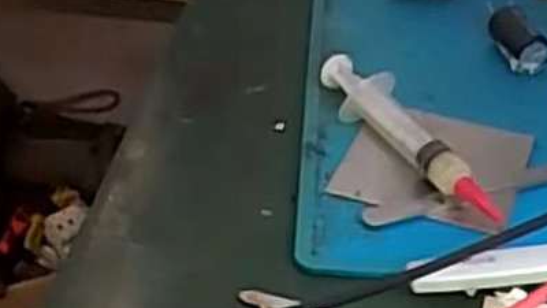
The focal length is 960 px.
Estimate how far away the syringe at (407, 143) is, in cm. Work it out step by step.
Edges: (320, 78), (502, 213)
True span ≈ 8.6 cm
Span in the image = √((502 - 320)² + (213 - 78)²) = 227 px
Depth = focal length × true span / span in the image = 960 × 8.6 / 227 = 36.4 cm
